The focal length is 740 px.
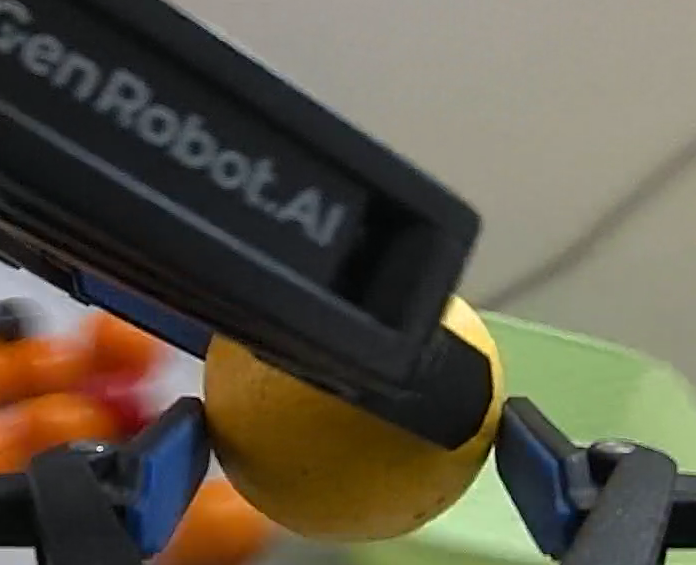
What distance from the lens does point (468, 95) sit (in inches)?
18.55

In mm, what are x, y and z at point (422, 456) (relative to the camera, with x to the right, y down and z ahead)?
(12, 28, 116)

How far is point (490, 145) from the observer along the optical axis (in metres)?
0.476

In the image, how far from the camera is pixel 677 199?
0.443 m

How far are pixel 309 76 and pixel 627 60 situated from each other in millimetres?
216

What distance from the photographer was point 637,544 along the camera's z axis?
71mm

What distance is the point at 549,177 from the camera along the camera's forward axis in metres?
0.469

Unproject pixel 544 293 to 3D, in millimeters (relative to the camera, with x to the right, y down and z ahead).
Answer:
(133, 8, 495)

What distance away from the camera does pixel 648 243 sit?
0.459 meters

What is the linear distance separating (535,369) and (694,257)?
158 millimetres

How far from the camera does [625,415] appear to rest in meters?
0.374

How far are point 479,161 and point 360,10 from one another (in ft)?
0.424

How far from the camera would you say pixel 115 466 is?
9.7cm

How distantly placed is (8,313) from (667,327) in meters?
0.400

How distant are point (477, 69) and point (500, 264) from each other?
13.2cm

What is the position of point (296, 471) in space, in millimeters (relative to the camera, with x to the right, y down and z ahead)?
(-8, 31, 118)

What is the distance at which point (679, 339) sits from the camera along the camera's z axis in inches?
18.49
